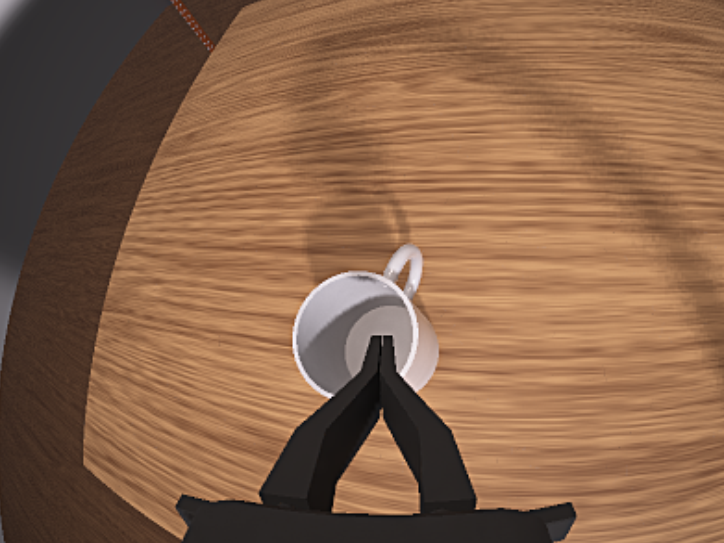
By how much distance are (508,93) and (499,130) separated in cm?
5.8

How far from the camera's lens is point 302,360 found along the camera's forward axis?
22.9 cm

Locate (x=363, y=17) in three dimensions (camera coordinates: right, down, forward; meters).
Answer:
(-0.006, -0.405, 0.476)

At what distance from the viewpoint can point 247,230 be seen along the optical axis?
39.4 cm

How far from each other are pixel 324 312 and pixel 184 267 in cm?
25.1

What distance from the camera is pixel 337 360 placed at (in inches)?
11.27

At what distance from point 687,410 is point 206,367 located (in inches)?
17.98

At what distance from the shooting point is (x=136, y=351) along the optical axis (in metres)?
0.402

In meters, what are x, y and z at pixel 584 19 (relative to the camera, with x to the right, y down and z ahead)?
(0.302, -0.347, 0.339)

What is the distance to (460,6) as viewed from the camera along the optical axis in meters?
0.418

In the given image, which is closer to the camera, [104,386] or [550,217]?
[550,217]

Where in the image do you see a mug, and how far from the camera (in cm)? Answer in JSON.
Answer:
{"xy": [358, 315], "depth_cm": 30.5}

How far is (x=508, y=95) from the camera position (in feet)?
1.109

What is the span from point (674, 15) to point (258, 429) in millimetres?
781

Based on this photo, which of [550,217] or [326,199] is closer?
[550,217]

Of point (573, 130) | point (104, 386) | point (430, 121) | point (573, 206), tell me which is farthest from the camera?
point (104, 386)

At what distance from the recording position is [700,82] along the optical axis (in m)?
0.254

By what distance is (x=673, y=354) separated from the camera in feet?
0.684
